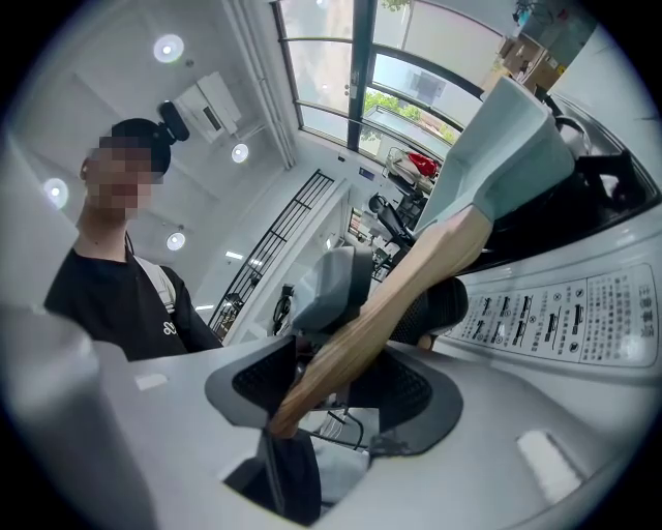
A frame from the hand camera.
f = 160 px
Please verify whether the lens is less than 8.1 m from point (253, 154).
yes
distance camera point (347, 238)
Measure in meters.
6.738 m
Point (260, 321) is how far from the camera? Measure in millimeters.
4467 mm
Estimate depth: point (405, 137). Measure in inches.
103.4 in
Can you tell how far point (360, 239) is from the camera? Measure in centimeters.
645.4 cm
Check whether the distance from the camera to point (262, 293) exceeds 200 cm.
yes
